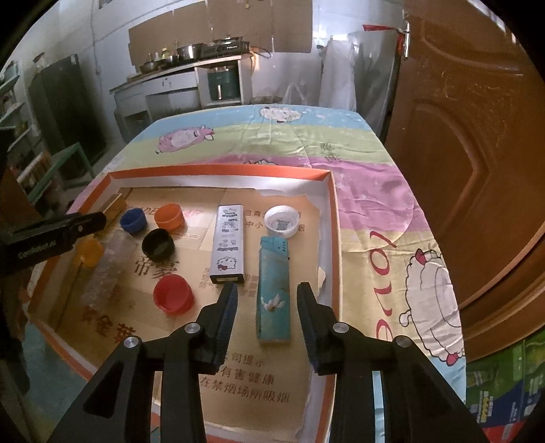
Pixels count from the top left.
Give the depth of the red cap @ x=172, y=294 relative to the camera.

around 14.1 centimetres

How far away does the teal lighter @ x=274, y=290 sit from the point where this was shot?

around 14.2 centimetres

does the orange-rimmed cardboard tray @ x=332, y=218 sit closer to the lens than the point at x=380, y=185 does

yes

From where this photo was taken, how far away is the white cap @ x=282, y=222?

around 18.3 centimetres

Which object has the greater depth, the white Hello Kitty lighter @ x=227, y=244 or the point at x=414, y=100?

the point at x=414, y=100

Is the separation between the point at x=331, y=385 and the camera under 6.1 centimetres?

no

